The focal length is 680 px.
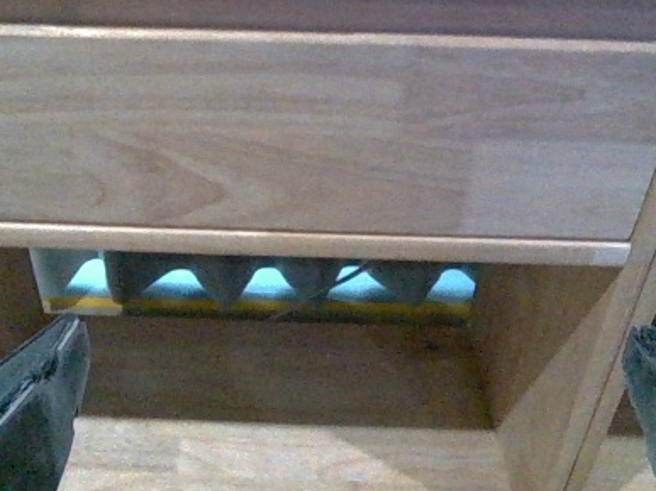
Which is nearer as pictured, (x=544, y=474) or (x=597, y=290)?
(x=597, y=290)

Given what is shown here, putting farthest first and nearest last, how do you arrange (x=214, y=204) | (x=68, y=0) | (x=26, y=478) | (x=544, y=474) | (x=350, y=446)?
(x=350, y=446) > (x=544, y=474) > (x=214, y=204) > (x=68, y=0) > (x=26, y=478)

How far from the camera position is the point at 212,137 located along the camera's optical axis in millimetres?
410

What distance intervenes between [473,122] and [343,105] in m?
0.079

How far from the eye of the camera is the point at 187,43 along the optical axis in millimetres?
370

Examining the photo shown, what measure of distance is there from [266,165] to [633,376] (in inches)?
13.25

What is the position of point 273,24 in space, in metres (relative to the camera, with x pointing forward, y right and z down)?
(0.370, -0.030, -0.124)

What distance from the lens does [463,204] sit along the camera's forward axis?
1.449ft

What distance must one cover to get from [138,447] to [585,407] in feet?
1.510

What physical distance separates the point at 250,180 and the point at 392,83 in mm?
109

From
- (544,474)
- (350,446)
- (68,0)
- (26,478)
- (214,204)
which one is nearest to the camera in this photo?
(26,478)

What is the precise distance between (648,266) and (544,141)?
0.441ft

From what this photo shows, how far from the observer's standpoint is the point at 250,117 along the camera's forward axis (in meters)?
0.401

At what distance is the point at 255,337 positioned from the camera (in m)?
0.888

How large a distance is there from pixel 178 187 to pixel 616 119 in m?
0.272

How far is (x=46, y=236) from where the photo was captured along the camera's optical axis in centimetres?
45.5

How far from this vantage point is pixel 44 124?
15.89 inches

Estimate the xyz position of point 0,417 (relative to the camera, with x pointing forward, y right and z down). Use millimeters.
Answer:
(76, -37, 20)

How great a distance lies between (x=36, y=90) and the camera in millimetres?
389

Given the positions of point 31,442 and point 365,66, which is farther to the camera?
point 365,66

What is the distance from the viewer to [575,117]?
40.5cm

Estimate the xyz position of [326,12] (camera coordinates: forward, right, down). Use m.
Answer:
(0.367, -0.001, -0.129)

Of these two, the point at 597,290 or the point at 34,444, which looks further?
the point at 597,290
